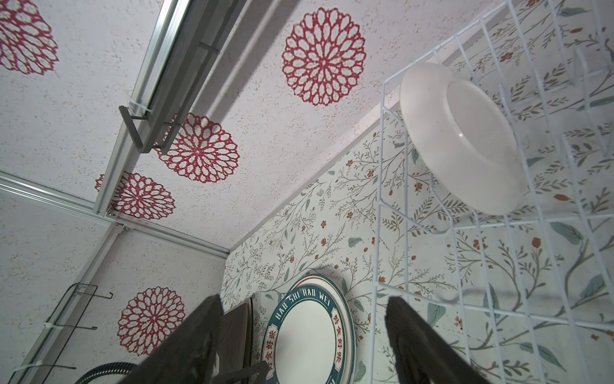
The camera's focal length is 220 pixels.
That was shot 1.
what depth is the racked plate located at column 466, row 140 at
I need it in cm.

19.6

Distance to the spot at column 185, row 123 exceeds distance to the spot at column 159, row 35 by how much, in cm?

14.9

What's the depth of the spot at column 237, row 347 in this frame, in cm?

48.9

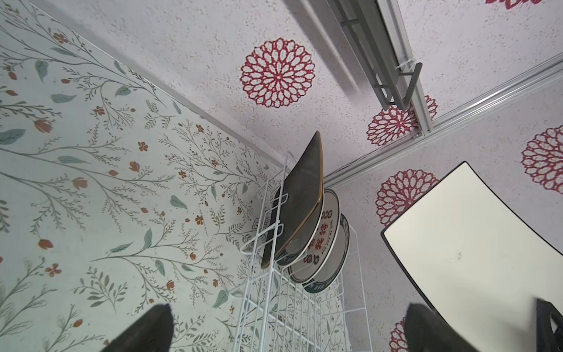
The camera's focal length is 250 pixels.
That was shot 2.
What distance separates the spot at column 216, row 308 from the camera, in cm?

38.7

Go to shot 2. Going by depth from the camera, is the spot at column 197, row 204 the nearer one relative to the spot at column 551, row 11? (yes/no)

Yes

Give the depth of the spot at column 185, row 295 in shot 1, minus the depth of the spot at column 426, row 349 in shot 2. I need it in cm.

65.0

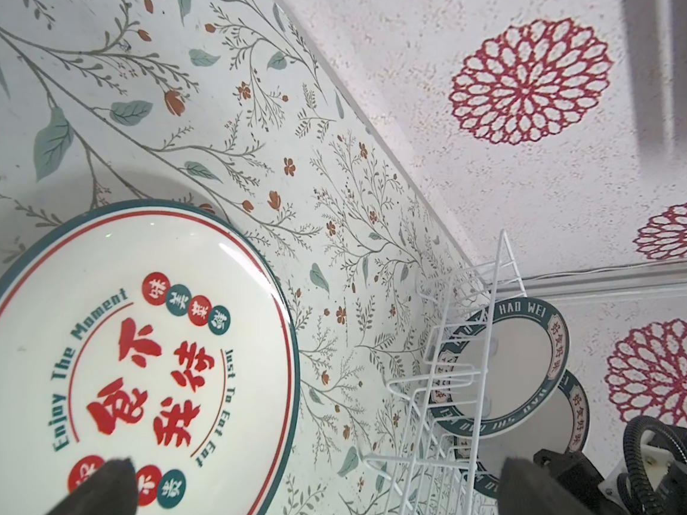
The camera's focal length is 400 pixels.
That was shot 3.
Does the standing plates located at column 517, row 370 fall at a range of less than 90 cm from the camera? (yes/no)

Yes

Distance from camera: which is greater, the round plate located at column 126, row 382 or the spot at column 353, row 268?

spot at column 353, row 268

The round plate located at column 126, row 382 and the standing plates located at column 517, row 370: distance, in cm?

39.8

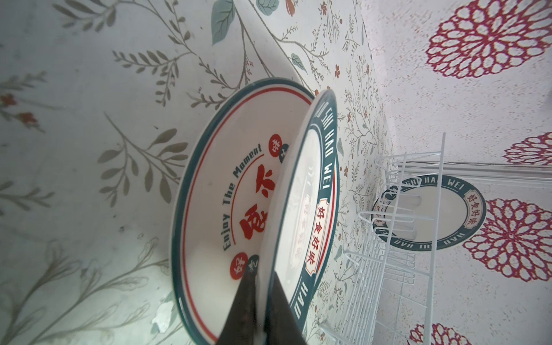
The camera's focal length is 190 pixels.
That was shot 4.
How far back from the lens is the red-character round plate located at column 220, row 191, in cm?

12.2

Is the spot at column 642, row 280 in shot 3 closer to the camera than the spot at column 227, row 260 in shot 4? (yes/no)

No

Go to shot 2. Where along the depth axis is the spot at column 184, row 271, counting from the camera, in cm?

37.2

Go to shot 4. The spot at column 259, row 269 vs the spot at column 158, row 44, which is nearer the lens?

spot at column 259, row 269

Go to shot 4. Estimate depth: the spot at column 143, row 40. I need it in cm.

9.6

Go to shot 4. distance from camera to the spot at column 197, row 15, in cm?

11.6

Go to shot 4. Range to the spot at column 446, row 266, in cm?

59.6

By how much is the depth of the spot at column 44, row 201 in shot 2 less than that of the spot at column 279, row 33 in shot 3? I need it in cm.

10.3

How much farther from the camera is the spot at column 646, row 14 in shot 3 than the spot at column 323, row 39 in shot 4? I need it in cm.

17.6

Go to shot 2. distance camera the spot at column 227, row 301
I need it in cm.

41.0

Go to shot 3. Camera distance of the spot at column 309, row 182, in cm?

38.3

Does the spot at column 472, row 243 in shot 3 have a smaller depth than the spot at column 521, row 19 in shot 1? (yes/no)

No

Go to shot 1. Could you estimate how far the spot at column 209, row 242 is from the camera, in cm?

84.4

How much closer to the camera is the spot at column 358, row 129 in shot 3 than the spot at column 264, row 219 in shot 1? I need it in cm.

25.3

